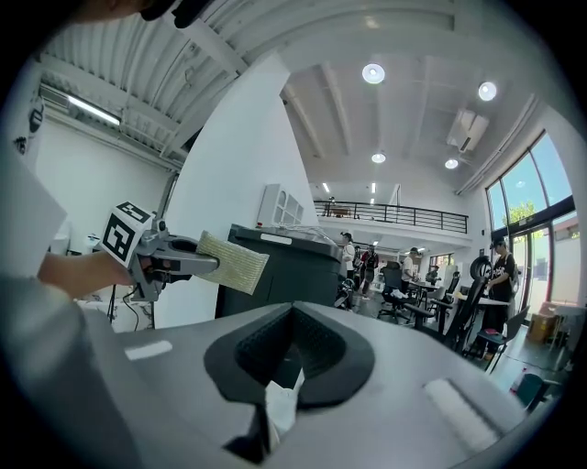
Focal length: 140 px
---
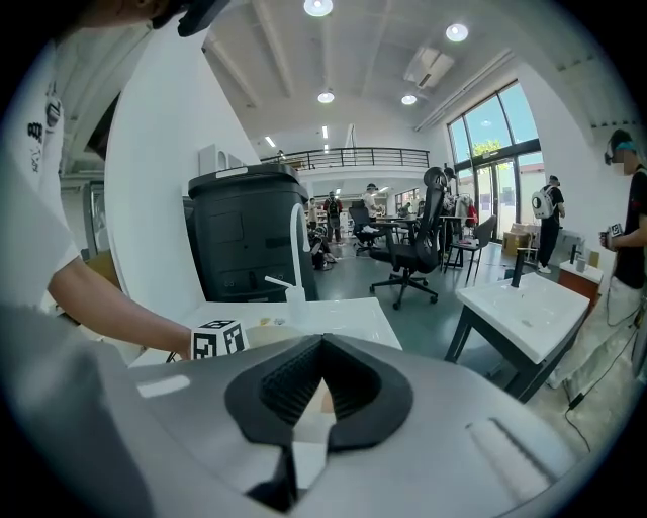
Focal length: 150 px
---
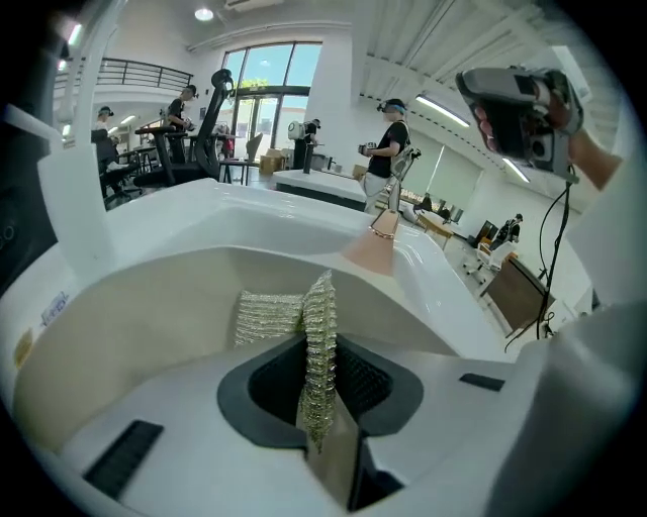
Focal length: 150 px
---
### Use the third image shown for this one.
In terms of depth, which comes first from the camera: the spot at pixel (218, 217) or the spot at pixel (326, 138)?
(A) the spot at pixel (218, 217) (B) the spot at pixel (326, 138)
A

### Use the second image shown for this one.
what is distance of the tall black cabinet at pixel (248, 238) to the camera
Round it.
0.6m.

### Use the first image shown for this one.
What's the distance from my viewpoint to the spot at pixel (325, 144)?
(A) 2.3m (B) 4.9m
B

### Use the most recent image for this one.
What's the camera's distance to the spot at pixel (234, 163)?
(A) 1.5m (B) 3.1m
A

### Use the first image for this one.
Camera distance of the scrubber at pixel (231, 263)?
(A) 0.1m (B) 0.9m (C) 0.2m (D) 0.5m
C

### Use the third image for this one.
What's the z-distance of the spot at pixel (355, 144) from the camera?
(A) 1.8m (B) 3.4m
B

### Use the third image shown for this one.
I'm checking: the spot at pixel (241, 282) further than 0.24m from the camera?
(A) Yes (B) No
B

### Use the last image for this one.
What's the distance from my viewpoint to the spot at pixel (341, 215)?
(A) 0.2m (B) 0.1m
A

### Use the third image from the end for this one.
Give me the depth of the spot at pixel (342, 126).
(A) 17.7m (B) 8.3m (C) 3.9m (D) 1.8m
C

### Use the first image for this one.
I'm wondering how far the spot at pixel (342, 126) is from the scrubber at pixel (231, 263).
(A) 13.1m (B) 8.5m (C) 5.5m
C

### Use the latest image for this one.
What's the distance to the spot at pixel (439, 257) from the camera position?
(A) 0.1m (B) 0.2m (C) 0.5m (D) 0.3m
B

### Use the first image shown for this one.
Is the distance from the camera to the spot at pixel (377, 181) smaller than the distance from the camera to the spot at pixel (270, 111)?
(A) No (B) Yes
A

